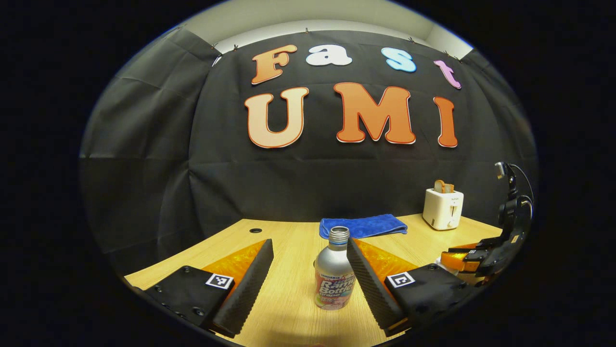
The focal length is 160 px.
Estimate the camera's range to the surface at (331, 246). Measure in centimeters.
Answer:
17.5 cm
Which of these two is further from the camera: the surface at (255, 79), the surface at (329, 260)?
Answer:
the surface at (255, 79)
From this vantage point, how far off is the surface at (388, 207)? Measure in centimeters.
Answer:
62.5 cm
